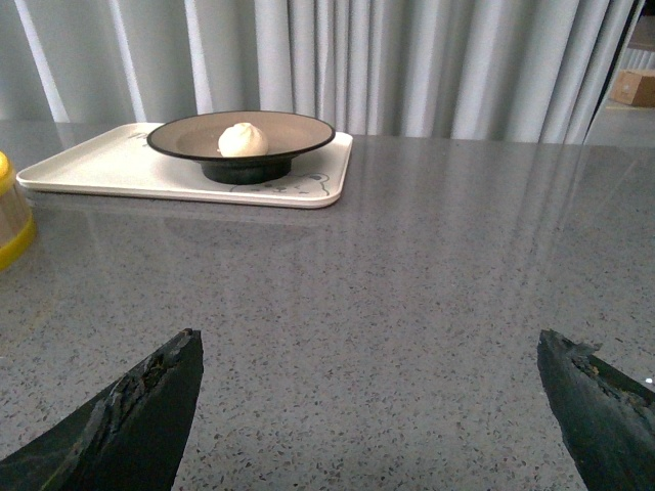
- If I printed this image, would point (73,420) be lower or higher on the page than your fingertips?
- Lower.
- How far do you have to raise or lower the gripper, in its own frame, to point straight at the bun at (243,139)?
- 5.4 cm down.
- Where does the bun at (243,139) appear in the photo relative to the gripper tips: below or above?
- Above.
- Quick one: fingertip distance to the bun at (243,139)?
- 40.9 cm.
